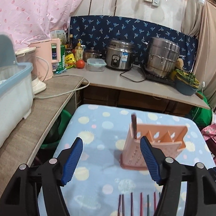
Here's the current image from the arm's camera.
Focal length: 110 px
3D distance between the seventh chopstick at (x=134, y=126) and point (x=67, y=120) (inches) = 24.4
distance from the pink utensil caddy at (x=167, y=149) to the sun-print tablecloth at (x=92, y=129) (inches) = 11.5
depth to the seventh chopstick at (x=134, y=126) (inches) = 7.8
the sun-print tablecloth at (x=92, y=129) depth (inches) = 17.4
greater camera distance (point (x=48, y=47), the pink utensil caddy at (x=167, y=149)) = point (x=48, y=47)
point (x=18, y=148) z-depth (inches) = 9.6
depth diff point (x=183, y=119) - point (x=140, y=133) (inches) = 10.0
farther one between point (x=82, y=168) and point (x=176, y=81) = point (x=176, y=81)
